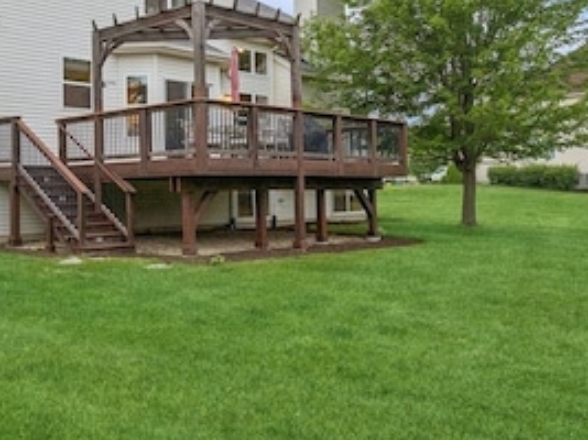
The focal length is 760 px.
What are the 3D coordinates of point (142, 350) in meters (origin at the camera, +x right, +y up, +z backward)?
(-1.18, -1.01, -5.93)

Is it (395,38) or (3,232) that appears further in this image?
(395,38)

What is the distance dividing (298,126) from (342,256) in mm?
2256

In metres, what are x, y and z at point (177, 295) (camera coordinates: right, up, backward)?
(-1.22, -0.79, -7.99)

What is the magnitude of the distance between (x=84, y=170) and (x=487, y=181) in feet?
92.5

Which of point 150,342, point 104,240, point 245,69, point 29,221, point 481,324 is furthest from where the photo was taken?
point 245,69

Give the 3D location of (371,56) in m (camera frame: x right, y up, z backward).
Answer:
(1.52, 3.35, -15.90)

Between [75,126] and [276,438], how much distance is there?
10.5m

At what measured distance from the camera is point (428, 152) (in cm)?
1687

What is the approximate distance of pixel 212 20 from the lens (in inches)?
499

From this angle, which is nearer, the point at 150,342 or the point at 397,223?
the point at 150,342

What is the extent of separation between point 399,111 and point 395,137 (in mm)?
1423

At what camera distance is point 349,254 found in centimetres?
1228

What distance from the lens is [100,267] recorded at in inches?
387

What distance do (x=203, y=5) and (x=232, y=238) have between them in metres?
4.78

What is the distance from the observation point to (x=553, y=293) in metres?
9.00

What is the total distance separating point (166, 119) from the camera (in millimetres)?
11861

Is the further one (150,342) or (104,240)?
(104,240)

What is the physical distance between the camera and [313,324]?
701cm

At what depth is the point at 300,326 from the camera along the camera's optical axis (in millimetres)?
6908

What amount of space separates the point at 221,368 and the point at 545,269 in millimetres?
6343

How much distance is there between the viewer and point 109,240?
1157 centimetres

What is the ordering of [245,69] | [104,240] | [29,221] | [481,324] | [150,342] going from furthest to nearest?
[245,69], [29,221], [104,240], [481,324], [150,342]
